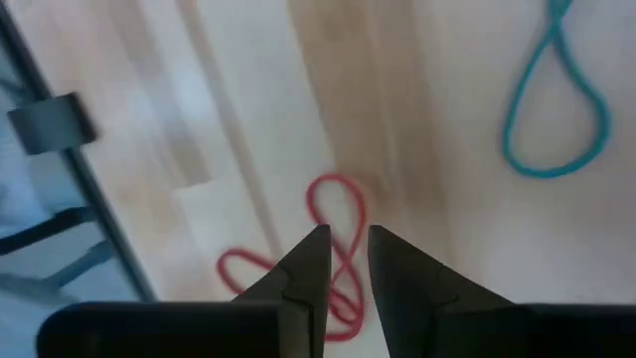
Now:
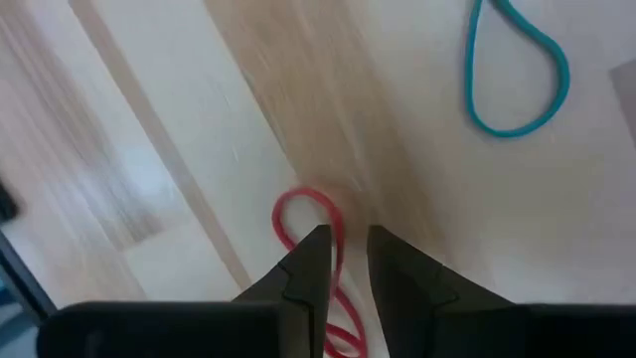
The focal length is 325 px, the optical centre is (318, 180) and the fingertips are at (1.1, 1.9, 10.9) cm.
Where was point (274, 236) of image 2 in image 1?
[304, 207]
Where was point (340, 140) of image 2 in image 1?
[378, 142]
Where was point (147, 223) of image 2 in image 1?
[199, 168]
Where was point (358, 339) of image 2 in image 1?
[357, 305]
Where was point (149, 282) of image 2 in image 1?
[195, 224]
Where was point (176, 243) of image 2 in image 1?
[221, 194]
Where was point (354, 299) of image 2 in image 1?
[359, 274]
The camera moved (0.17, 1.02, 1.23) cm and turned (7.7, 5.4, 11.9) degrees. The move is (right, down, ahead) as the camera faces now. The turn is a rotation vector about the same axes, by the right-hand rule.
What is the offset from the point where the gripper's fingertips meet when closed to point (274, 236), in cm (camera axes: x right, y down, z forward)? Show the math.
Match in image 1: (304, 207)
Lens distortion: small
With the camera's turn undone = (304, 207) rotated by (-7.7, -5.4, -11.9) degrees = (283, 257)
Parallax in y = 257 − 236 = 21 px
Pixels from centre = 257 − 180 = 77 px
Depth = (focal length × move down − pixels from centre × move ahead) / parallax = (325 × 1.02 − 77 × 1.23) / 21 = (331.5 − 94.71) / 21 = 236.79 / 21 = 11.3 cm
Right of the camera = (x − centre x) × depth / focal length = (274 − 318) × 11.3 / 325 = -1.5 cm
Down from the camera = (y − centre y) × depth / focal length = (236 − 180) × 11.3 / 325 = 1.9 cm
From the fingertips = (right, down, depth) − fingertips = (-1.5, 1.9, 11.3) − (1.1, 1.9, 10.9) = (-2.6, 0.0, 0.4) cm
Between the fingers? maybe
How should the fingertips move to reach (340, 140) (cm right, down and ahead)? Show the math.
Match in image 1: (378, 142)
Lens distortion: small
With the camera's turn undone = (378, 142) rotated by (-7.7, -5.4, -11.9) degrees = (342, 178)
Parallax in y = 178 − 140 = 38 px
Pixels from centre = 178 − 180 = -2 px
Depth = (focal length × move down − pixels from centre × move ahead) / parallax = (325 × 1.02 − (-2) × 1.23) / 38 = (331.5 − (-2.46)) / 38 = 333.96 / 38 = 8.8 cm
Right of the camera = (x − centre x) × depth / focal length = (340 − 318) × 8.8 / 325 = 0.6 cm
Down from the camera = (y − centre y) × depth / focal length = (140 − 180) × 8.8 / 325 = -1.1 cm
From the fingertips = (right, down, depth) − fingertips = (0.6, -1.1, 8.8) − (1.1, 1.9, 10.9) = (-0.5, -3.0, -2.1) cm
Between the fingers? no
